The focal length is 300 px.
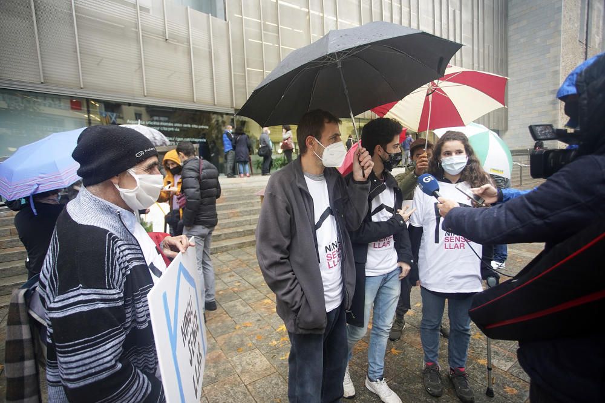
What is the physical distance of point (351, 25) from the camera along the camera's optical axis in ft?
56.7

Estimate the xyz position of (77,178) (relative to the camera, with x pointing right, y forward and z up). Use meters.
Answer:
(-1.99, 2.70, 0.20)

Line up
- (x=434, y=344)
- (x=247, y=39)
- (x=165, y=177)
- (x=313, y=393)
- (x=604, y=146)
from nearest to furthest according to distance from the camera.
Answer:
(x=604, y=146)
(x=313, y=393)
(x=434, y=344)
(x=165, y=177)
(x=247, y=39)

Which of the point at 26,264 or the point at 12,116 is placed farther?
the point at 12,116

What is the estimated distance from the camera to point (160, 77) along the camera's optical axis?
466 inches

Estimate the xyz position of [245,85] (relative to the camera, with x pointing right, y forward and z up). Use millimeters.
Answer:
(-2606, 14023, 5351)

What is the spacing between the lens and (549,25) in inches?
934

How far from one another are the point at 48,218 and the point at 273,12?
49.4 feet

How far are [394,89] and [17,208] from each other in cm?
342

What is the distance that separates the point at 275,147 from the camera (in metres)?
15.7

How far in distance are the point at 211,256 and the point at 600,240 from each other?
20.8ft

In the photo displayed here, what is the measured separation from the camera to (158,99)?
1179 cm

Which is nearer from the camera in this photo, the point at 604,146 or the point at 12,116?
the point at 604,146

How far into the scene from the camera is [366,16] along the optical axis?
58.4 ft

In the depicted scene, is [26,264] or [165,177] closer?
[26,264]

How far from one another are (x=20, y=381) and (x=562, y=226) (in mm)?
2163

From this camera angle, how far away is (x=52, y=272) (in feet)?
3.87

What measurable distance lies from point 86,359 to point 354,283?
4.86 ft

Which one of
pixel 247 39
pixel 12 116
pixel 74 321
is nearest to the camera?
pixel 74 321

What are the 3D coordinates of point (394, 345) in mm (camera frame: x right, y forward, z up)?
(952, 3143, -1486)

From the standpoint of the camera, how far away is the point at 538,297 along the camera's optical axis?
1016 mm

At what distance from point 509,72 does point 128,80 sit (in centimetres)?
2953

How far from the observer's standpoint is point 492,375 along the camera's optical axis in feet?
8.50
